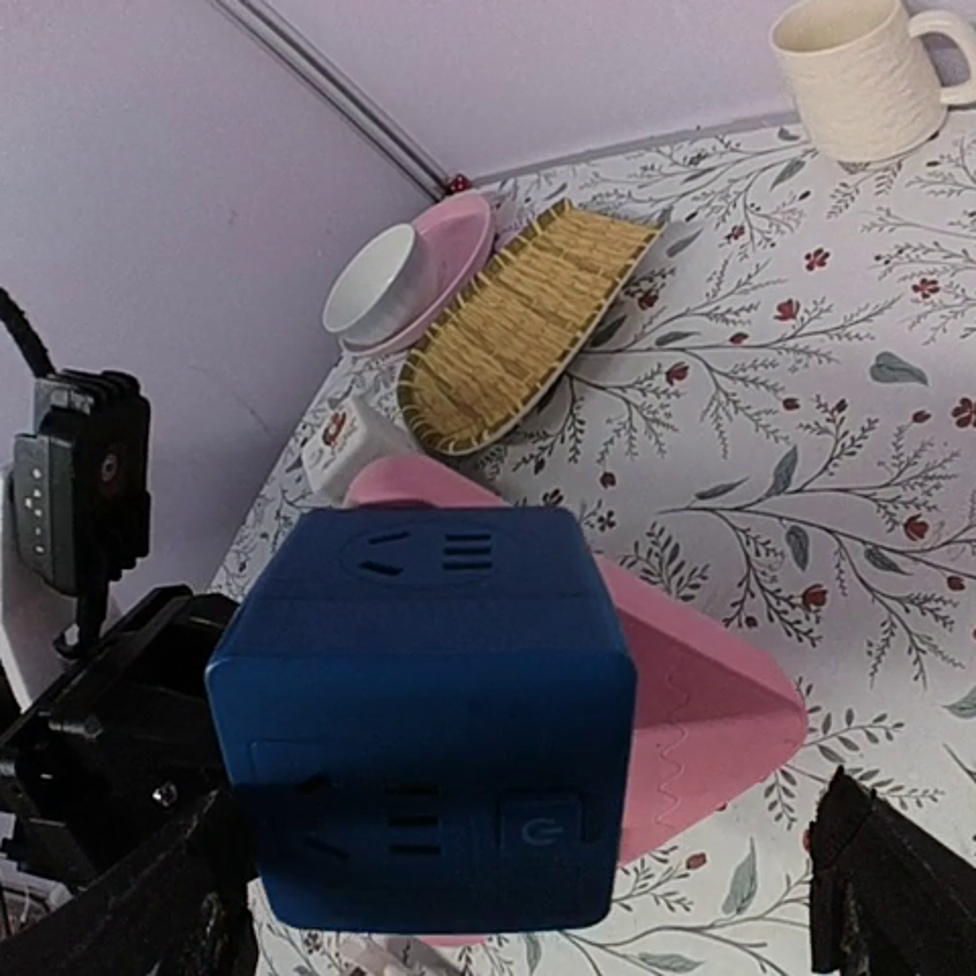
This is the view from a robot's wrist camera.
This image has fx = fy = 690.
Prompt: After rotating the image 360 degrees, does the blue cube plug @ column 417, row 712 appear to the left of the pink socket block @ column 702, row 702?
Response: yes

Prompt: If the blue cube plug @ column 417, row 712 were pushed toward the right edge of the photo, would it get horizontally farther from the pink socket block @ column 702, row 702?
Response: no

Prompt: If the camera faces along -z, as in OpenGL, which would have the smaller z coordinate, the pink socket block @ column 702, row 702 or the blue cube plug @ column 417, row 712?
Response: the pink socket block

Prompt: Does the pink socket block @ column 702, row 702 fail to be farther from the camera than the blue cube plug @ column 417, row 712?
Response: no

